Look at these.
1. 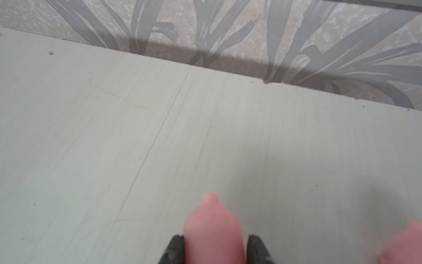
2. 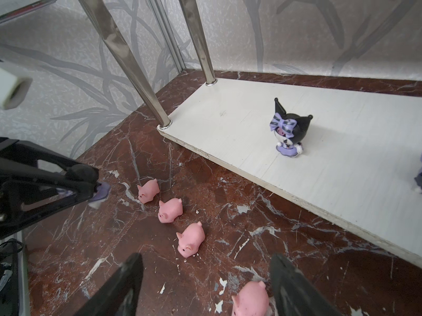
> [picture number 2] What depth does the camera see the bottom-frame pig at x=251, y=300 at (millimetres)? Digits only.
192
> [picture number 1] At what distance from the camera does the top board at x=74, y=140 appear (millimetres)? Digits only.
166
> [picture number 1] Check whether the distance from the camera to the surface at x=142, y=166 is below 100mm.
nope
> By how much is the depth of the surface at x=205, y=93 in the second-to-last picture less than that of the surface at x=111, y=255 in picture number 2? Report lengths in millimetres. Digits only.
112
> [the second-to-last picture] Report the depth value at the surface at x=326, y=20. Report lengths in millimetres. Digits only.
323
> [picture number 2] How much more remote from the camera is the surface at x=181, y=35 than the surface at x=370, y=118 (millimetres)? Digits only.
460
